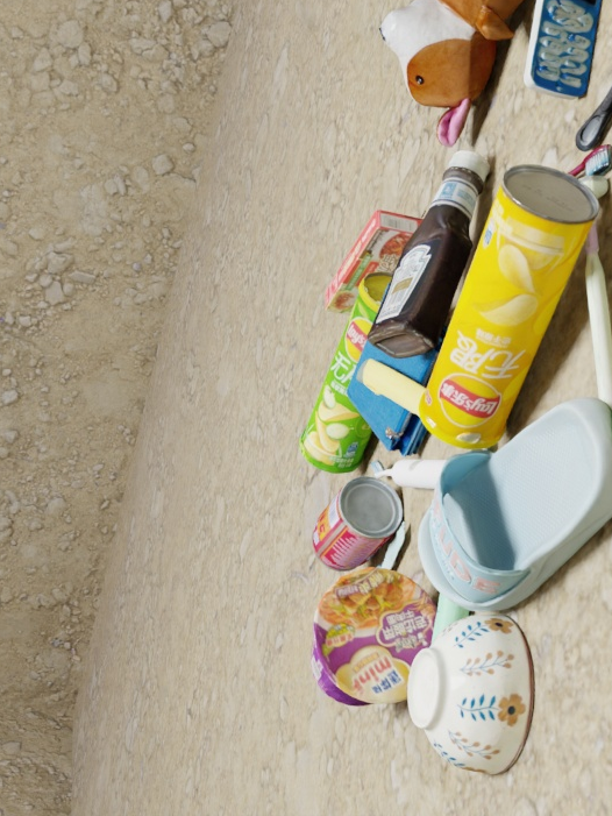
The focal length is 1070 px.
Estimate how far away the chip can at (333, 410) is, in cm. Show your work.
Edge pixels: (390, 276), (316, 468)
Real span parallel to the image plane ≈ 21.1 cm
Apparent span = √((390 − 316)² + (468 − 276)²) = 206 px
Depth = focal length × real span ÷ apparent span = 1070 × 21.1 ÷ 206 = 109.6 cm
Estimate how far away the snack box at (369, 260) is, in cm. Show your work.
Edge pixels: (401, 213), (339, 312)
Real span parallel to the image plane ≈ 11.8 cm
Apparent span = √((401 − 339)² + (312 − 213)²) = 117 px
Depth = focal length × real span ÷ apparent span = 1070 × 11.8 ÷ 117 = 107.9 cm
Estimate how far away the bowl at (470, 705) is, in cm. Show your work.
Edge pixels: (477, 614), (477, 772)
Real span parallel to the image plane ≈ 11.5 cm
Apparent span = 772 − 614 = 158 px
Depth = focal length × real span ÷ apparent span = 1070 × 11.5 ÷ 158 = 77.9 cm
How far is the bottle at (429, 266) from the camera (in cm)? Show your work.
Edge pixels: (476, 152), (397, 358)
Real span parallel to the image plane ≈ 19.2 cm
Apparent span = √((476 − 397)² + (358 − 152)²) = 221 px
Depth = focal length × real span ÷ apparent span = 1070 × 19.2 ÷ 221 = 93.0 cm
